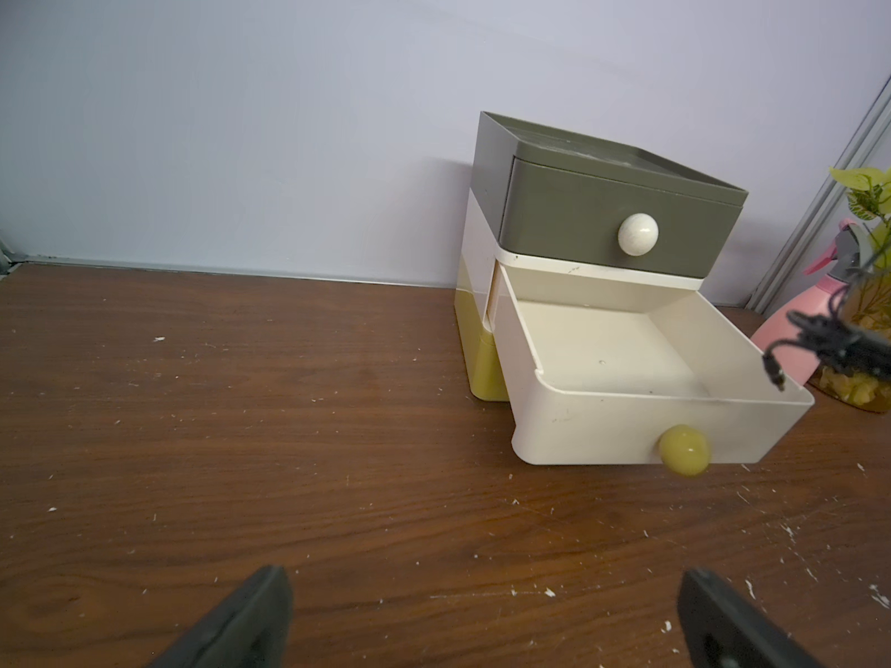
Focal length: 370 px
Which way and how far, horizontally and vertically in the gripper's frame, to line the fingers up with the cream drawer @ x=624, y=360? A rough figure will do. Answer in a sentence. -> In the gripper's own frame, pointing the fingers straight at the cream drawer @ x=624, y=360 calls for a shift of 12 cm right and 6 cm down.
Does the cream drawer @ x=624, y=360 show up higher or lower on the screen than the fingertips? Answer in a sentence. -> The cream drawer @ x=624, y=360 is higher in the photo.
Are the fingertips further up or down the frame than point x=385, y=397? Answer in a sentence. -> The fingertips are further down in the frame.
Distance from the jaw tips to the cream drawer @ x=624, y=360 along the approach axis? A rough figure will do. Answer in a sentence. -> The cream drawer @ x=624, y=360 lies ahead of the gripper tips, along the gripper axis, by 24 cm.
